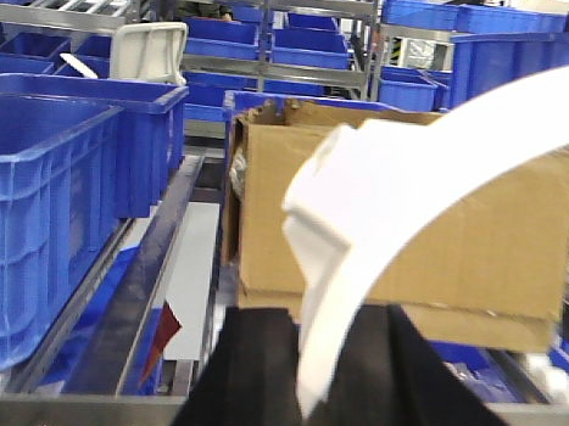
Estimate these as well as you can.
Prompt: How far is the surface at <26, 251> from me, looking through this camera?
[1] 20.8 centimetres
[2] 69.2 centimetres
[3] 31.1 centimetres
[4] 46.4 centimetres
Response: 4

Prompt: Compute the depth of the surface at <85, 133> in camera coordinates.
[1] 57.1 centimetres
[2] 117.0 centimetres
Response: 1

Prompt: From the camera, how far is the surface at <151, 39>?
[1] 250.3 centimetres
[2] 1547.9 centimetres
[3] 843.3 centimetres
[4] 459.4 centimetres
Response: 1

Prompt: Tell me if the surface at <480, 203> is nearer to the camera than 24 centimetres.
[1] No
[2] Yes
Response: 1

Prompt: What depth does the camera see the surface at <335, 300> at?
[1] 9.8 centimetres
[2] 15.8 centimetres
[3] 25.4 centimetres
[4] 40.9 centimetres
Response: 1

